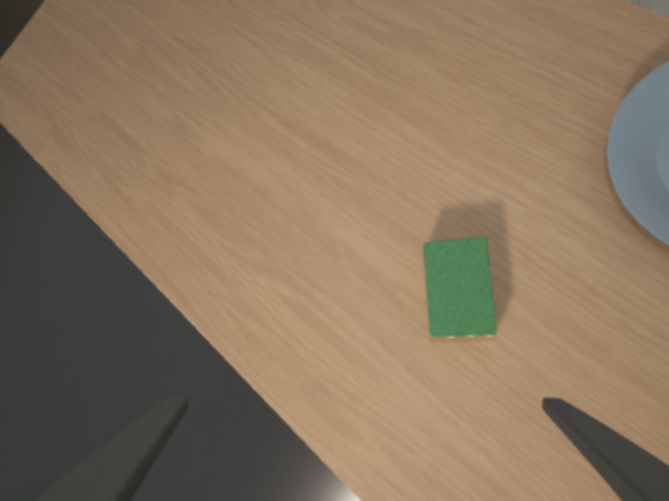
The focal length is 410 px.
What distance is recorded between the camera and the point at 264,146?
519 millimetres

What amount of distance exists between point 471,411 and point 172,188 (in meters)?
0.446

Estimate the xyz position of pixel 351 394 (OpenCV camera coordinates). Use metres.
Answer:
(0.018, 0.147, 0.422)

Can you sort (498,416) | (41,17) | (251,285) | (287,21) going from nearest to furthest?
(498,416) < (251,285) < (287,21) < (41,17)

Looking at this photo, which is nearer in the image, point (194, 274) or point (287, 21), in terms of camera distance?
point (194, 274)

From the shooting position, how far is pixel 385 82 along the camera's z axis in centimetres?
48.5

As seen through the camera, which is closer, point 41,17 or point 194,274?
point 194,274

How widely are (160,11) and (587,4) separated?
571 mm

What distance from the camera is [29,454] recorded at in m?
1.398

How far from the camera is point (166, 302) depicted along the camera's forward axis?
135.7 cm

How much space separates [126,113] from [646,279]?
2.185 feet

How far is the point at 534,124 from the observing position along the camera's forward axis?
1.381ft

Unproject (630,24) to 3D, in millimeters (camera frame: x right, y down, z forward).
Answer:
(301, -230, 412)

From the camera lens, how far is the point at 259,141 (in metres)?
0.522

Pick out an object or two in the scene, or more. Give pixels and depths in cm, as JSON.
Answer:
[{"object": "sponge", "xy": [459, 288], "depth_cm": 38.6}]

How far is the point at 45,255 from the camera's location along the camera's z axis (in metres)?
1.566

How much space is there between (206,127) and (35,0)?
205.6 cm

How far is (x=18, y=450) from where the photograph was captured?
141.6 cm
